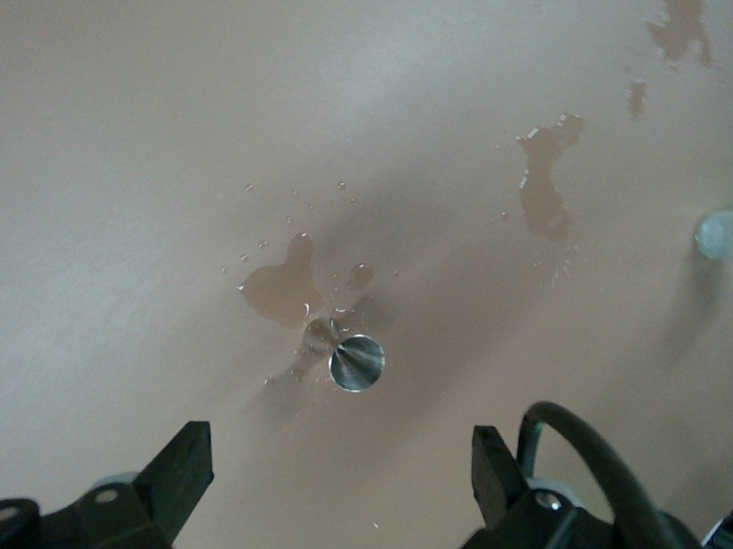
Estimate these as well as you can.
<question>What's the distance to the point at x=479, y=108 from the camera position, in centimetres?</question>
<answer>Roughly 53 centimetres.</answer>
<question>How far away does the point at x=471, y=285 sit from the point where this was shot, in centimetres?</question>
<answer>54 centimetres.</answer>
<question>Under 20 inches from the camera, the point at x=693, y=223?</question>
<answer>no</answer>
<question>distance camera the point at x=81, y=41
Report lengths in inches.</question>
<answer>I'd say 15 inches.</answer>
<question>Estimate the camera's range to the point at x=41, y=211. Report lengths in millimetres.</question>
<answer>Somewhere near 385 millimetres.</answer>
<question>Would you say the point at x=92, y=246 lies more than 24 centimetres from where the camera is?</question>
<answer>yes</answer>
